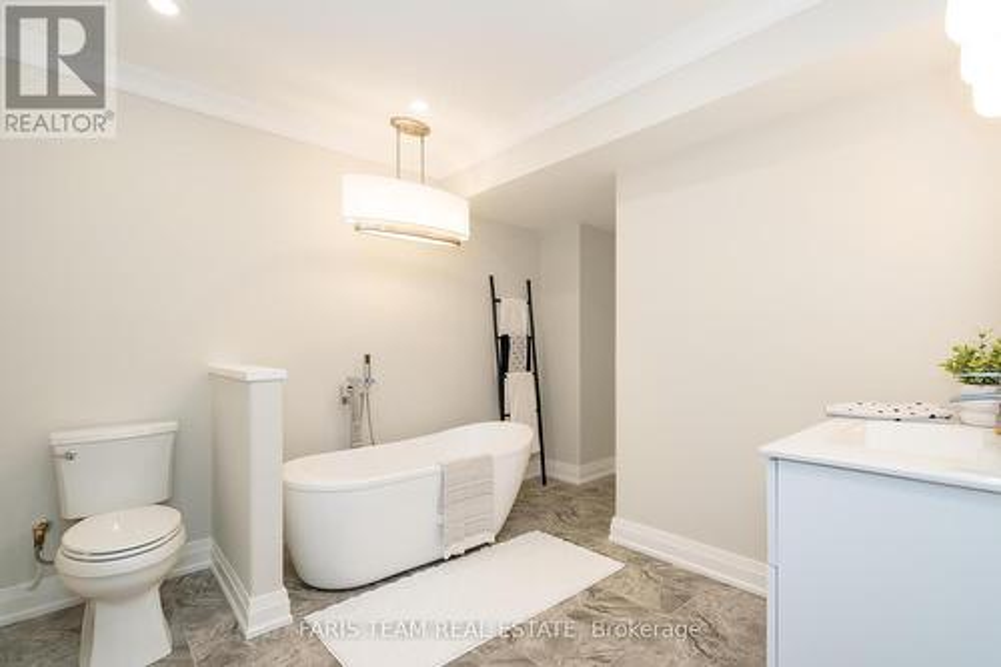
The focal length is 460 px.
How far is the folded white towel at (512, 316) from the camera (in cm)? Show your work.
Edge pixels: (512, 297), (512, 336)
True size ~ 34.0 cm
Size in pixels = 336 - 297 = 39 px
Distance from the camera = focal length * true size / size in pixels = 460 * 34.0 / 39 = 401.0 cm
